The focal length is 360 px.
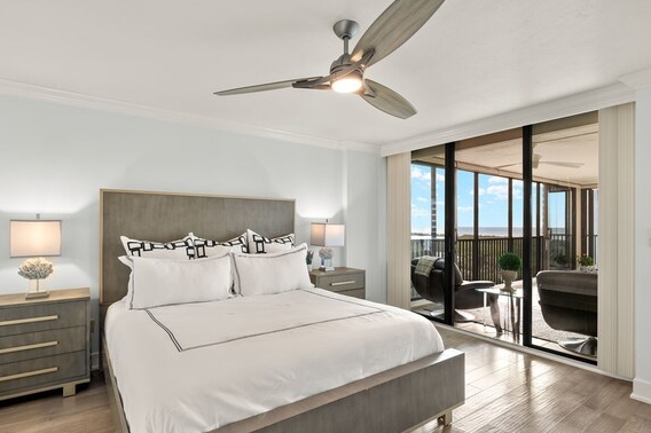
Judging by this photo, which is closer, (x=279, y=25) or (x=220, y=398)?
(x=220, y=398)

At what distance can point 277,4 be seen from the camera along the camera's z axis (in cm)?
191

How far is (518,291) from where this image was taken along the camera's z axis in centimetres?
390

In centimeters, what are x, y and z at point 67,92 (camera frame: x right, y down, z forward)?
(-225, -108, 305)

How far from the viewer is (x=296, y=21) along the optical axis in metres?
2.07

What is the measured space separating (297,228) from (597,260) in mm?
3079

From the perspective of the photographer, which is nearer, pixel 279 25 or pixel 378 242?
pixel 279 25

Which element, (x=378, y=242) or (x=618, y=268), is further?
(x=378, y=242)

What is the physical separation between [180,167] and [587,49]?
351 centimetres

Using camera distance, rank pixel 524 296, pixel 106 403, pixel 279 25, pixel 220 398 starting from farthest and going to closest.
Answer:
pixel 524 296, pixel 106 403, pixel 279 25, pixel 220 398

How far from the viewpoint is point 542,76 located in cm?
286

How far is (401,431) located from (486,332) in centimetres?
262

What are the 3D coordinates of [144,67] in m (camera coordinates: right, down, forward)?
(-1.33, -1.10, 2.61)

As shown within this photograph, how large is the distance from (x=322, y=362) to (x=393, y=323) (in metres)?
0.64

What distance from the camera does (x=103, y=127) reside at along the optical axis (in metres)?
3.29

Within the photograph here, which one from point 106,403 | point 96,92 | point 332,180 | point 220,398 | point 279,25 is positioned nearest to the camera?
point 220,398

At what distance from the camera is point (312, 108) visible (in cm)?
359

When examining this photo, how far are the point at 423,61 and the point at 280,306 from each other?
2053 millimetres

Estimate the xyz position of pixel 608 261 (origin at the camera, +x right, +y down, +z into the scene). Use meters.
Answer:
(2.45, 0.40, 3.23)

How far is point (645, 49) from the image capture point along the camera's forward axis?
2.48 m

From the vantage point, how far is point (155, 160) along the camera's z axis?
11.7 feet

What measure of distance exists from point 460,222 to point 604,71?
7.15ft

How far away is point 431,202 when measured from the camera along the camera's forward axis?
4890mm
